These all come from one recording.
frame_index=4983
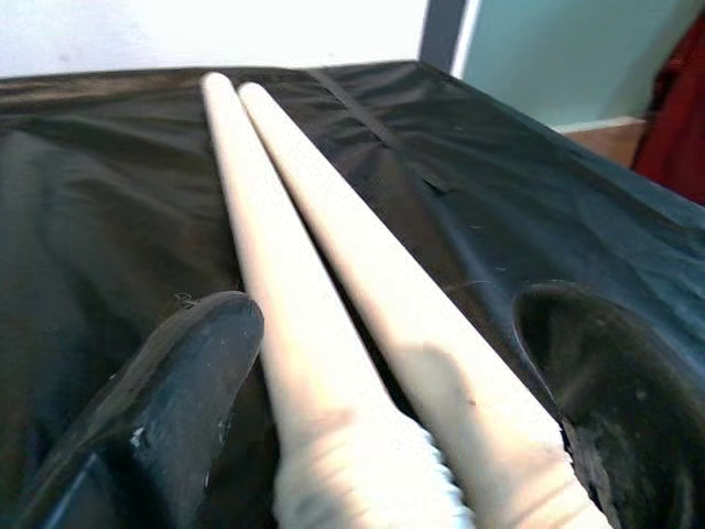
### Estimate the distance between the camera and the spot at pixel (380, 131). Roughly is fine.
31 cm

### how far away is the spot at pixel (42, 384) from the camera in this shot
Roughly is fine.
13 cm

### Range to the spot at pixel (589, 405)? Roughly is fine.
7 cm

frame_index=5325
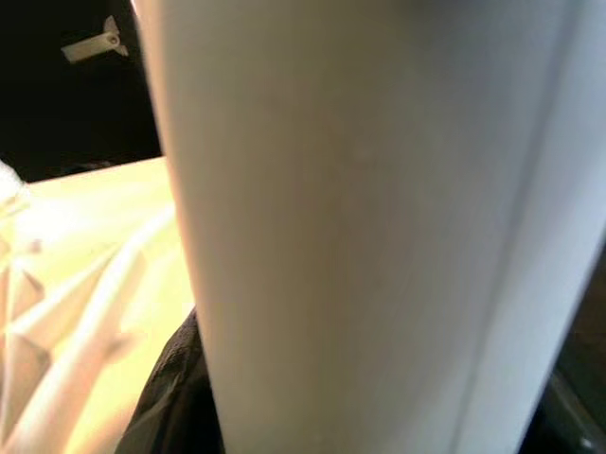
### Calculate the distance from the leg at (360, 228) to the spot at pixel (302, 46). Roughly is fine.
2 cm

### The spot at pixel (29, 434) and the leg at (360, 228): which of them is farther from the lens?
the spot at pixel (29, 434)

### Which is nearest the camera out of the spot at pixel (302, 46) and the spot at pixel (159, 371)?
the spot at pixel (302, 46)

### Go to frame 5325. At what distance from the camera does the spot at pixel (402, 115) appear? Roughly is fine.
4 cm

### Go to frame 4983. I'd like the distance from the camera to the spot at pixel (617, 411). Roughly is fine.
7 cm

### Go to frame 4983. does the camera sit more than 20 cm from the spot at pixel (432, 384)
no

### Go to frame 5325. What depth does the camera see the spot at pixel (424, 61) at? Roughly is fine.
4 cm

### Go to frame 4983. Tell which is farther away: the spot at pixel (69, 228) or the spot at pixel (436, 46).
the spot at pixel (436, 46)

